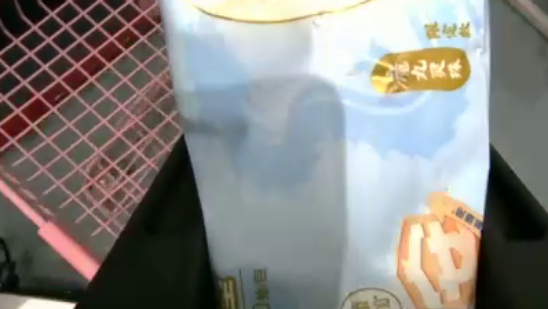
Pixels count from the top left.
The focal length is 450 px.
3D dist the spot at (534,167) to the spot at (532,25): 435 millimeters.
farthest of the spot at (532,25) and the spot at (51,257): The spot at (532,25).
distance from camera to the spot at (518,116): 1213 millimeters.
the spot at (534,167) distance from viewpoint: 1190 millimeters.
